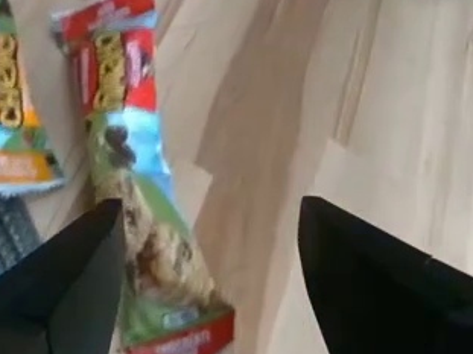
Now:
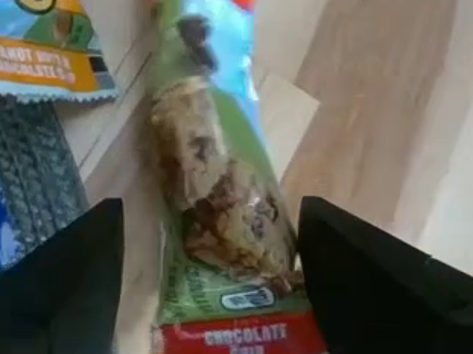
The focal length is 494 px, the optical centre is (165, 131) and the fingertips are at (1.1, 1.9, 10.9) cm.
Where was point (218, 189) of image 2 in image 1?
[148, 244]
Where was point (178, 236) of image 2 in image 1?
[126, 281]
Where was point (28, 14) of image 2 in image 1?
[6, 131]
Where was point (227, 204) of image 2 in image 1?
[154, 253]
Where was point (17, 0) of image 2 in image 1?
[0, 124]
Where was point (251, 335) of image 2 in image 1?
[187, 342]
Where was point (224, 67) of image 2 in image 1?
[140, 158]
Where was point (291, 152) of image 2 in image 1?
[196, 212]
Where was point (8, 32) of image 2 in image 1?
out of view
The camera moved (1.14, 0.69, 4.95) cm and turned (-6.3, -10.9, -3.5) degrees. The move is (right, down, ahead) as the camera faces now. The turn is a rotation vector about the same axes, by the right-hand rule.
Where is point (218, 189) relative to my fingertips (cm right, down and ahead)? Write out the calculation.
In image 1: (148, 244)
Lens distortion: small
Without the rotation = (148, 244) rotated by (6.3, 10.9, 3.5) degrees = (237, 190)
Shift in x = 237 - 218 = 19 px
Pixels from centre = 237 - 165 = 72 px
Depth = (focal length * move right - pixels from centre * move ahead) / shift = (494 * 1.14 - 72 * 4.95) / 19 = (563.16 - 356.4) / 19 = 206.76 / 19 = 10.9 cm
Right of the camera = (x - centre x) * depth / focal length = (218 - 165) * 10.9 / 494 = 1.2 cm
Down from the camera = (y - centre y) * depth / focal length = (189 - 131) * 10.9 / 494 = 1.3 cm
Offset = (right, down, depth) - fingertips = (1.2, 1.3, 10.9) - (1.1, 1.9, 10.9) = (0.1, -0.6, 0.0) cm
Between the fingers? yes
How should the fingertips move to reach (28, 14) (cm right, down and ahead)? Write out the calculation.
In image 1: (6, 131)
Lens distortion: small
Without the rotation = (6, 131) rotated by (6.3, 10.9, 3.5) degrees = (106, 71)
Shift in x = 106 - 28 = 78 px
Pixels from centre = 106 - 165 = -59 px
Depth = (focal length * move right - pixels from centre * move ahead) / shift = (494 * 1.14 - (-59) * 4.95) / 78 = (563.16 - (-292.05)) / 78 = 855.21 / 78 = 11.0 cm
Right of the camera = (x - centre x) * depth / focal length = (28 - 165) * 11.0 / 494 = -3.1 cm
Down from the camera = (y - centre y) * depth / focal length = (14 - 131) * 11.0 / 494 = -2.6 cm
Offset = (right, down, depth) - fingertips = (-3.1, -2.6, 11.0) - (1.1, 1.9, 10.9) = (-4.2, -4.5, 0.1) cm
Between the fingers? no
